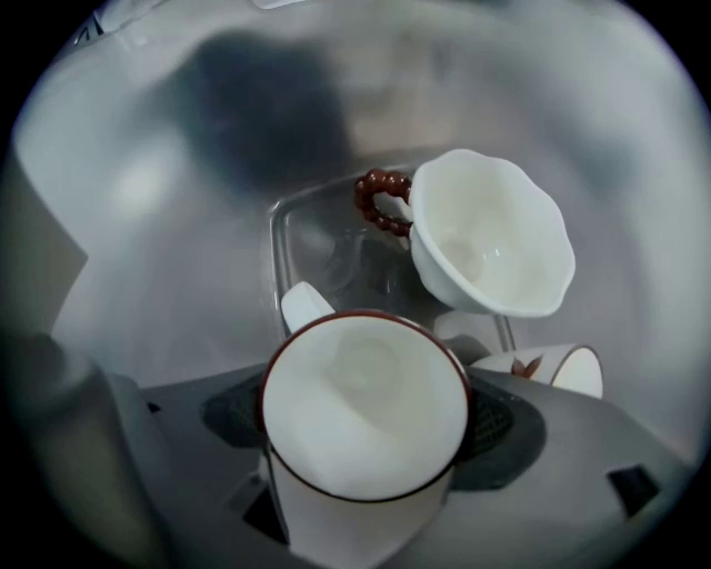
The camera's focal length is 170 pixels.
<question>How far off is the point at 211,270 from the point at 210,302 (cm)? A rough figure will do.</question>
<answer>~5 cm</answer>
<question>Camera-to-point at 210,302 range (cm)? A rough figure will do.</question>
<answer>I'd estimate 17 cm.</answer>
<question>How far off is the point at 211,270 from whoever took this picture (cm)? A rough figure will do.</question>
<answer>The depth is 18 cm.</answer>
